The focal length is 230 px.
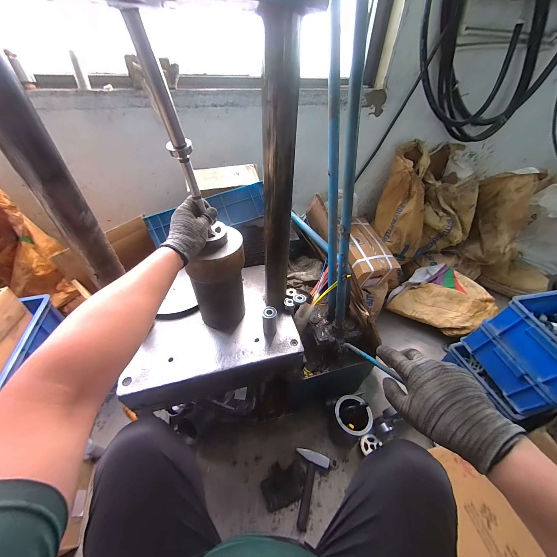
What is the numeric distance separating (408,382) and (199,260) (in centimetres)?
43.8

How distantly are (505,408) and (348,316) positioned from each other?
26.53 inches

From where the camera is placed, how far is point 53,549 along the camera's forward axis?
180 millimetres

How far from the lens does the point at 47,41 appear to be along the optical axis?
0.719m

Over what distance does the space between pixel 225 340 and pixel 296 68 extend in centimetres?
60.4

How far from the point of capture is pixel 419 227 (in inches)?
48.79

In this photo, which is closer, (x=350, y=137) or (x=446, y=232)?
(x=350, y=137)

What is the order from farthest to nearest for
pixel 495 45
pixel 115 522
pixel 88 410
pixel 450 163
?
pixel 450 163, pixel 495 45, pixel 115 522, pixel 88 410

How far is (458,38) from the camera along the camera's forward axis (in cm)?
93.3

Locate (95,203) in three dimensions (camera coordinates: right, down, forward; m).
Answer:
(-0.757, -0.308, 0.969)

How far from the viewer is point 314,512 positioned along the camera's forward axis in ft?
2.383

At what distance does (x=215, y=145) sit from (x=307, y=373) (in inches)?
37.00

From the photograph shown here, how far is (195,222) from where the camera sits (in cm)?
45.4

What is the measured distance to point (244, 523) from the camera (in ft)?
2.327

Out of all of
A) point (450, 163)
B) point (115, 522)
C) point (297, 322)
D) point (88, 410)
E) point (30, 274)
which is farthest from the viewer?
point (450, 163)

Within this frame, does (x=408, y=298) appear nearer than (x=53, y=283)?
No

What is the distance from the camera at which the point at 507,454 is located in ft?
0.782

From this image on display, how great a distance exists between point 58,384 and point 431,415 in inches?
16.12

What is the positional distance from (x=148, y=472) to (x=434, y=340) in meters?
1.280

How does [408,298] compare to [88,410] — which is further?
[408,298]

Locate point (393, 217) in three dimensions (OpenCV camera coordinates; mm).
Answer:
(606, -324, 1235)

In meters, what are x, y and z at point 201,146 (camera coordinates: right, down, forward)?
(-0.308, -0.527, 0.938)

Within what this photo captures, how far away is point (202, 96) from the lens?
2.772 ft
